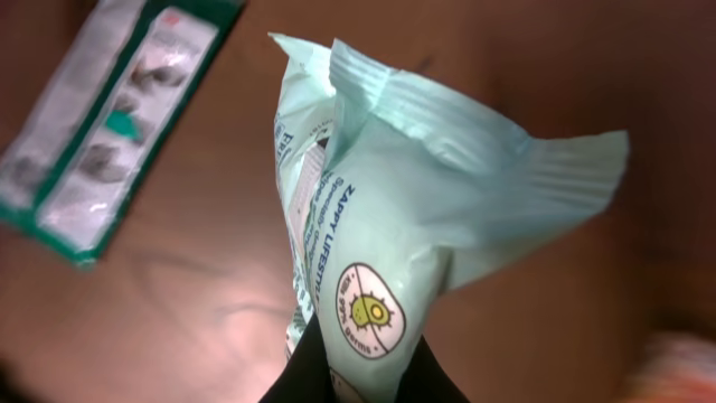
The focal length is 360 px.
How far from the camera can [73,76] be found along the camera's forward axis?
36.5cm

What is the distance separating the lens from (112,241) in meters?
0.354

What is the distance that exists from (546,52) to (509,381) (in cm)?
29.8

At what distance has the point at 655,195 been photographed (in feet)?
1.035

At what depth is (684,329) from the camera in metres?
0.306

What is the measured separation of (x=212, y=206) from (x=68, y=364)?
208 millimetres

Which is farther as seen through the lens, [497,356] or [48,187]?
[48,187]

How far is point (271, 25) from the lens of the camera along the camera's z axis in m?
0.357

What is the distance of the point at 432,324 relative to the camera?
1.059 ft

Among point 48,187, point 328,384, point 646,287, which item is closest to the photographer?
point 328,384

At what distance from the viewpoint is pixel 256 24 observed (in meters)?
0.358

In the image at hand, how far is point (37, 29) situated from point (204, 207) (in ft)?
0.879

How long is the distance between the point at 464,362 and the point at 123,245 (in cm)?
33.9

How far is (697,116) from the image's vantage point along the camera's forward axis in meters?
0.317

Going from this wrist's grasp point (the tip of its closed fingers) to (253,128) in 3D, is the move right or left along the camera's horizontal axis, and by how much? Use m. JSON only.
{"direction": "left", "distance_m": 0.098}

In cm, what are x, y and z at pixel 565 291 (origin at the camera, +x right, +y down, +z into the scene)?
(18.5, 8.0, 31.6)

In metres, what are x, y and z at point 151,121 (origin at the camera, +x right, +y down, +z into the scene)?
(-0.194, -0.075, 0.344)

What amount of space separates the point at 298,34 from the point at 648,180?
1.143ft

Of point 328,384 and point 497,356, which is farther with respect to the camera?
point 497,356

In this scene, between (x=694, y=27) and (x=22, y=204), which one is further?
(x=22, y=204)

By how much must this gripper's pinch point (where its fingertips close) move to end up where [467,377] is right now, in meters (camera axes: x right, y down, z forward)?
(0.099, 0.121, 0.222)

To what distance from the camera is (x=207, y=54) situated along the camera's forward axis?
1.146 ft

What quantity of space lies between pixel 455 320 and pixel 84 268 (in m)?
0.360

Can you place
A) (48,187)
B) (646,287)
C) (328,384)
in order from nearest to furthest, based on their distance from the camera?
(328,384) < (646,287) < (48,187)

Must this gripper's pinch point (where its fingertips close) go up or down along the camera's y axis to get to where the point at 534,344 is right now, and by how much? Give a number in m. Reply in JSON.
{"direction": "down", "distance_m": 0.091}

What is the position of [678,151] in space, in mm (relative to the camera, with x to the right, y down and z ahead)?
(285, -43, 317)

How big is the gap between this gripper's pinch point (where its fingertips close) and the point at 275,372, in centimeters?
27.6
